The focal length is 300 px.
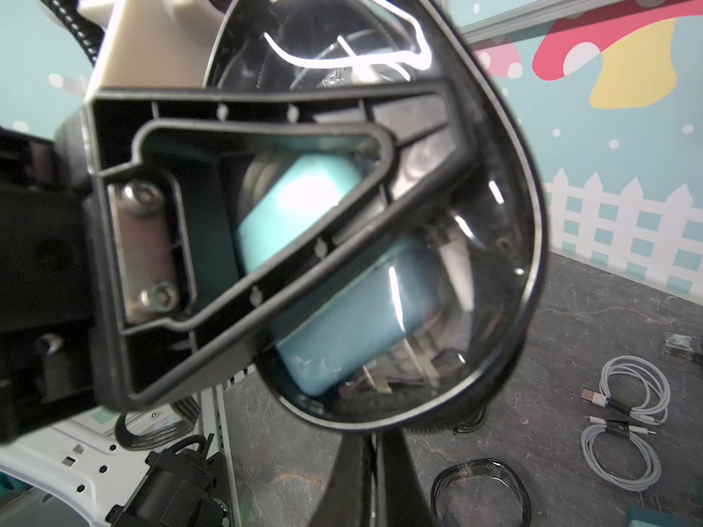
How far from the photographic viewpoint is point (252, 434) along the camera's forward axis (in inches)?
20.30

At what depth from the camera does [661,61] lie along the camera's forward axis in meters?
0.379

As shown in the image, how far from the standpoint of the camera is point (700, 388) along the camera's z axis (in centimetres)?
35.2

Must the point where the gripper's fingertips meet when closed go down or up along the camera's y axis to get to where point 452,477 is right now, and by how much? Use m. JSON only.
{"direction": "down", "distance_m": 0.203}

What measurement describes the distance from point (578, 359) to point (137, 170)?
0.553 meters

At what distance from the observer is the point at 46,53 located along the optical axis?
1.397 ft

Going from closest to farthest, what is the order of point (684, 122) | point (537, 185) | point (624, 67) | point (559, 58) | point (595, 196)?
point (537, 185) < point (684, 122) < point (624, 67) < point (559, 58) < point (595, 196)

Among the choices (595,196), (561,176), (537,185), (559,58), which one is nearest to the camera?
(537,185)

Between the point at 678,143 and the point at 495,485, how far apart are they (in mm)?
515

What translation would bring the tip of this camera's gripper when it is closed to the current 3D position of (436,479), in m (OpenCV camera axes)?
(0.097, 0.192, 0.256)

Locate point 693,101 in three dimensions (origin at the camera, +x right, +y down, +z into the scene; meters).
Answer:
(0.468, -0.205, 0.368)

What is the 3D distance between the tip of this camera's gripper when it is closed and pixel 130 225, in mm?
83

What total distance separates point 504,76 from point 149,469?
81.2 centimetres

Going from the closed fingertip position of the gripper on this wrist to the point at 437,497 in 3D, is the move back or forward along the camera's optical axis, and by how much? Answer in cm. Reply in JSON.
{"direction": "forward", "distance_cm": 26.4}

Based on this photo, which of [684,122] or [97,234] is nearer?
[97,234]

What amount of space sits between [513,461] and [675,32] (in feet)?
1.844

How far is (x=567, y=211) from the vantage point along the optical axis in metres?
0.590

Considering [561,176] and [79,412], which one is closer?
[79,412]

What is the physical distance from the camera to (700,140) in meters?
0.378

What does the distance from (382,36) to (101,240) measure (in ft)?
0.234

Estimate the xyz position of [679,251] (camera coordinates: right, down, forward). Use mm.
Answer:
(542, -18, 453)

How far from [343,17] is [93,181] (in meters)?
0.063

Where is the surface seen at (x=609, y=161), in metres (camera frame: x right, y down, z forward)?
(0.454, -0.166, 0.485)

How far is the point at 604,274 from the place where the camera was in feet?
1.722

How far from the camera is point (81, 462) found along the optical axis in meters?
0.302

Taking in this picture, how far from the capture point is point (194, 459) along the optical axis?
368 mm
